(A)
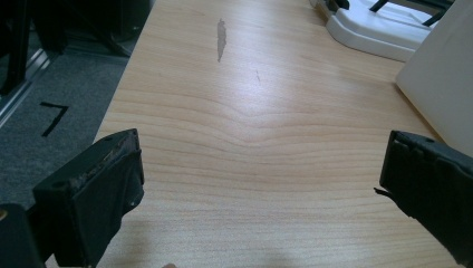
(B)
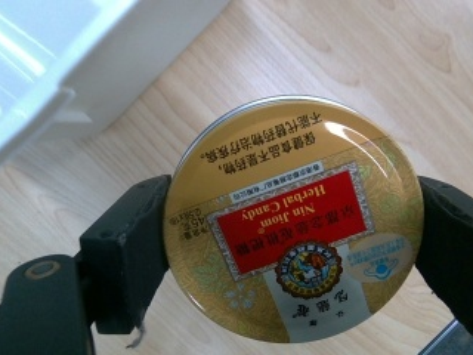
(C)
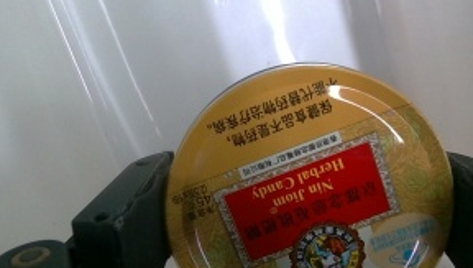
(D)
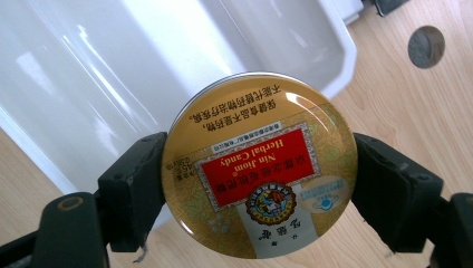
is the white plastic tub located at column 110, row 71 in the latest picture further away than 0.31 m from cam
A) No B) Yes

A) No

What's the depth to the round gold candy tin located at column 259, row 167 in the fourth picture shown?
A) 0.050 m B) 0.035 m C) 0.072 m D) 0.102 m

C) 0.072 m

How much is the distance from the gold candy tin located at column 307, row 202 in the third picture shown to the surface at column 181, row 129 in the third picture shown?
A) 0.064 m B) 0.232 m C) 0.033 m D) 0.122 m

D) 0.122 m

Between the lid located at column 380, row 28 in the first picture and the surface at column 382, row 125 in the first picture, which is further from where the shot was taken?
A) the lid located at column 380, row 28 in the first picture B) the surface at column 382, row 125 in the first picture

A) the lid located at column 380, row 28 in the first picture

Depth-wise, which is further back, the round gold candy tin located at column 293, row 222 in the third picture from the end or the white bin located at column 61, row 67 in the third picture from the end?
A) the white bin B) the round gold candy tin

A) the white bin

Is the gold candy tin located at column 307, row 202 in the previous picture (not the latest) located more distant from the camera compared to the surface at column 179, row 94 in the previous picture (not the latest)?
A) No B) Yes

A) No

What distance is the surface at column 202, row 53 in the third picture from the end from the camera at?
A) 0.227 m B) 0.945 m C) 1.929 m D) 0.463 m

A) 0.227 m

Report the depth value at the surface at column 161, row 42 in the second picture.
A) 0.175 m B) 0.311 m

A) 0.175 m

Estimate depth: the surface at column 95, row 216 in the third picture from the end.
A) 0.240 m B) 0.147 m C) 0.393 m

A) 0.240 m

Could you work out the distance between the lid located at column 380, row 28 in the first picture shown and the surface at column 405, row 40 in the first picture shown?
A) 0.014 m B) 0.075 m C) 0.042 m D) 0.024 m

C) 0.042 m

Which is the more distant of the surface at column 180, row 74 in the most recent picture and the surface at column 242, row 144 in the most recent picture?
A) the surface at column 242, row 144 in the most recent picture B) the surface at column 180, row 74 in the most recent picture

B) the surface at column 180, row 74 in the most recent picture

